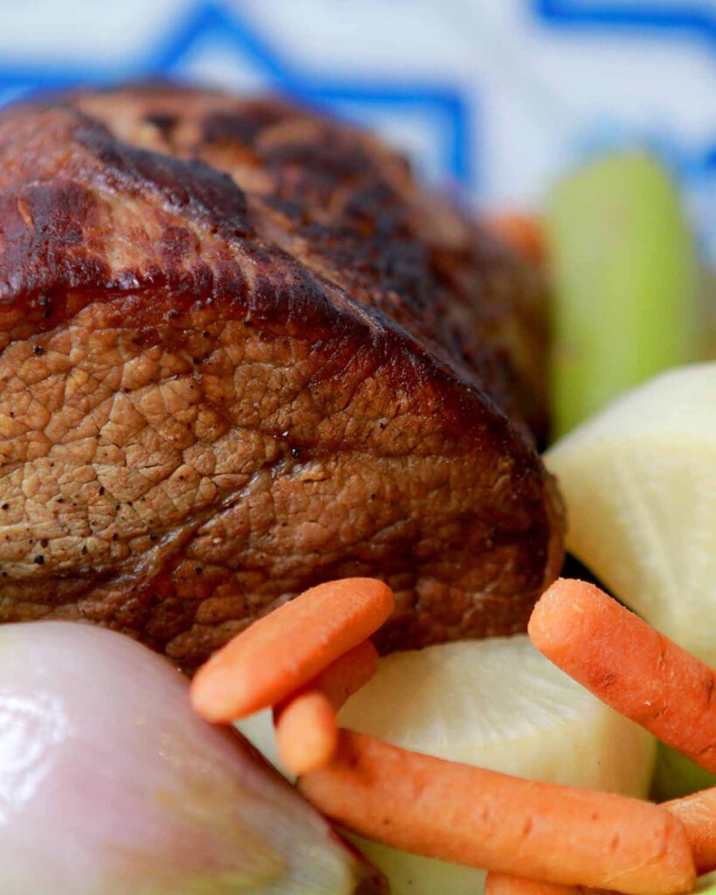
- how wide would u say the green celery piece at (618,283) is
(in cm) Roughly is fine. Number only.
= 3
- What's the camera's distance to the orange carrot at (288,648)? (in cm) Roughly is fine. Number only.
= 21
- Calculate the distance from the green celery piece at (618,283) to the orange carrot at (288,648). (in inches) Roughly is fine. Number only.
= 7
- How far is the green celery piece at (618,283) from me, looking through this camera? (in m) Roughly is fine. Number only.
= 0.37
